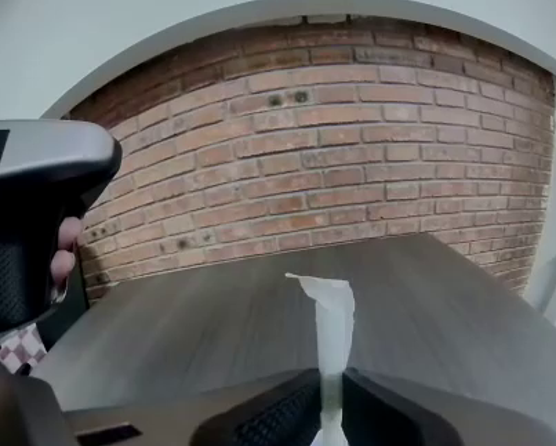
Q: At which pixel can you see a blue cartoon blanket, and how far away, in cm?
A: no blue cartoon blanket visible
Q: what depth is the brick wall at 333,147 at
A: 57.1 centimetres
